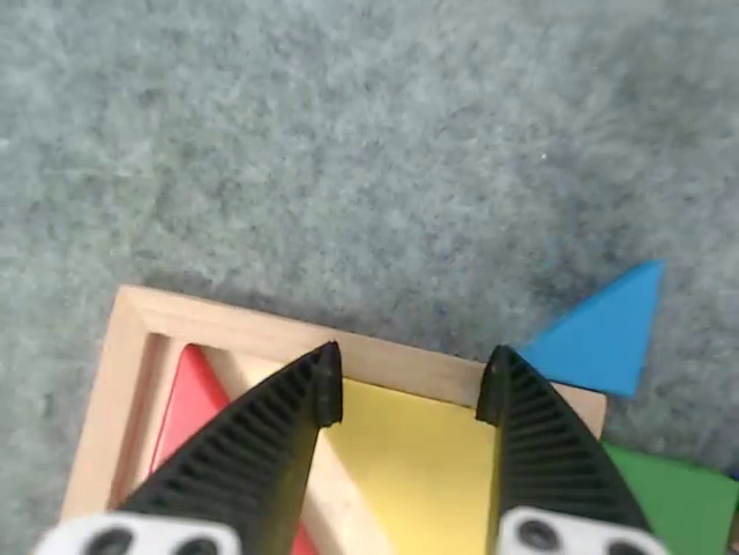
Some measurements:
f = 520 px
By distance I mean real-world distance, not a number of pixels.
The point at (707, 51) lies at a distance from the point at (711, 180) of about 0.034 meters.
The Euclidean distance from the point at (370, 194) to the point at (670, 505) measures 0.107 meters.
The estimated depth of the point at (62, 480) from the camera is 0.131 meters.
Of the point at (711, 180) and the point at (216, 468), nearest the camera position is the point at (216, 468).
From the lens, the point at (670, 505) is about 0.128 meters away.
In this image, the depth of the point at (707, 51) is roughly 0.138 meters.
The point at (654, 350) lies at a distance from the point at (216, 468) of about 0.112 meters.
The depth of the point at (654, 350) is 0.137 meters.
